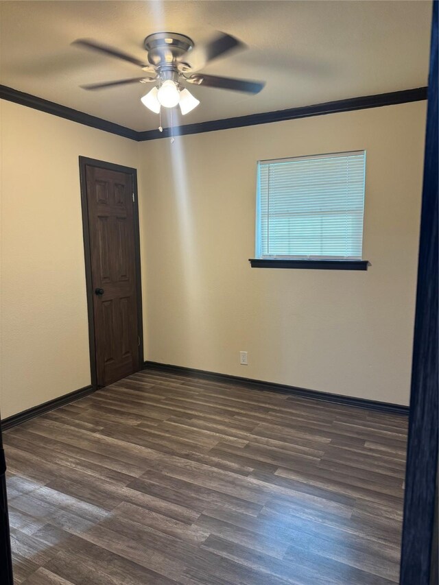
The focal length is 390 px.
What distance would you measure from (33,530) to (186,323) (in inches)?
98.5

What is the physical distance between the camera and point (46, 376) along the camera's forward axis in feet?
11.1

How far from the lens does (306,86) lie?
2881 millimetres

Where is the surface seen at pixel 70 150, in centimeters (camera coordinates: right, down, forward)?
(-135, -128, 350)

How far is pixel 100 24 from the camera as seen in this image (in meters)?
2.01

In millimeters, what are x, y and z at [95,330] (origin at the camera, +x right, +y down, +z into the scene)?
(-1233, 376, 3859)

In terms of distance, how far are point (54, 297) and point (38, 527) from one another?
75.3 inches

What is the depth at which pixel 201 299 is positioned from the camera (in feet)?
13.6

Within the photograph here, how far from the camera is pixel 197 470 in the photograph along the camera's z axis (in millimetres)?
2521

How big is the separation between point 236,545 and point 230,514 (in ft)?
0.73

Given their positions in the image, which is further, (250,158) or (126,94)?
(250,158)

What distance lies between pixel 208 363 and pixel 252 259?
1246mm

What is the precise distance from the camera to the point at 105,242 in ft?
12.9

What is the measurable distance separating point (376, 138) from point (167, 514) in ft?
10.2

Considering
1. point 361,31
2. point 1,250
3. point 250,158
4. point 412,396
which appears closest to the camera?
point 412,396

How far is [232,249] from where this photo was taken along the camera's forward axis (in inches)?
153

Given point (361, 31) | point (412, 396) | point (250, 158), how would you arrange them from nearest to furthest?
point (412, 396), point (361, 31), point (250, 158)

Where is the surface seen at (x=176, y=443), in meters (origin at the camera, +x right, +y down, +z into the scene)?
(-0.32, 1.12, 2.87)

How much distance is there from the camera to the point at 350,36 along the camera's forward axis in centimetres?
213

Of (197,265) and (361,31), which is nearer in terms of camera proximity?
(361,31)

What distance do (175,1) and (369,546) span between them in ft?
9.06

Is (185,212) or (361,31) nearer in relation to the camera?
(361,31)

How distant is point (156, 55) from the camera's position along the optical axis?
7.50ft
